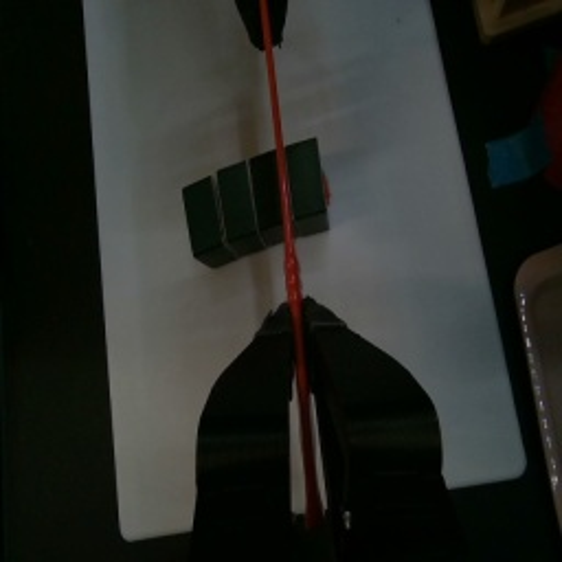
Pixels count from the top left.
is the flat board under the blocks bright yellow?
no, it's white
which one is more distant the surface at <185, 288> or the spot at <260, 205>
the surface at <185, 288>
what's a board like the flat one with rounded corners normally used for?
cutting food on
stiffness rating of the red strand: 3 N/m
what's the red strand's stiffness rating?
3 N/m
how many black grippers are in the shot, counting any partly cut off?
two
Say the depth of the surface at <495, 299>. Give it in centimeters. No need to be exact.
roughly 21 cm
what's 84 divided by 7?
12
